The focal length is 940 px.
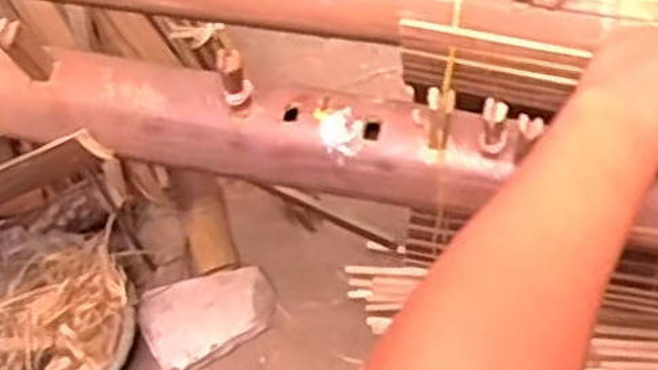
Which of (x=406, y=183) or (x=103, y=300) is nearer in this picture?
(x=406, y=183)

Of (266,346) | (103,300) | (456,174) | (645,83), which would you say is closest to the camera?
(645,83)

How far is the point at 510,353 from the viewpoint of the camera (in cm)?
35.0

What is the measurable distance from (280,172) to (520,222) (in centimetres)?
24.5

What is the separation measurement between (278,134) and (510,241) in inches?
9.87

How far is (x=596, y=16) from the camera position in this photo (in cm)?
60.4

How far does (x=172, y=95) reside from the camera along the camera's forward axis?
2.050ft

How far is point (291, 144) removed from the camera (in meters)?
0.612

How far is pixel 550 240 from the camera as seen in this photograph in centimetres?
40.5

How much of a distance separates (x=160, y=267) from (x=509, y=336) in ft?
3.907

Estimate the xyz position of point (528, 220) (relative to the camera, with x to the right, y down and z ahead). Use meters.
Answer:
(0.088, 0.016, 0.407)

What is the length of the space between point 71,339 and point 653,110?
3.771 feet

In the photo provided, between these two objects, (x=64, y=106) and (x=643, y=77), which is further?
(x=64, y=106)

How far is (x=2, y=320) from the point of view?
141.4 centimetres

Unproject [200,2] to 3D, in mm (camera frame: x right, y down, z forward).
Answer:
(-90, -128, 663)

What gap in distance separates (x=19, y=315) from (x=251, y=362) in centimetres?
35.2

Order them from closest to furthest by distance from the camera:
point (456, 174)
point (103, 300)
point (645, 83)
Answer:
point (645, 83)
point (456, 174)
point (103, 300)

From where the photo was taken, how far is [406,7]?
2.062 feet

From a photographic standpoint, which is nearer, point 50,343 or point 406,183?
point 406,183

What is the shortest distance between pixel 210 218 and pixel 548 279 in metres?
1.158

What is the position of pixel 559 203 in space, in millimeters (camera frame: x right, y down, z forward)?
(105, 9, 420)

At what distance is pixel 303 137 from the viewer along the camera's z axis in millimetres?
612

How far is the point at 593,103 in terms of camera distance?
47.2 centimetres
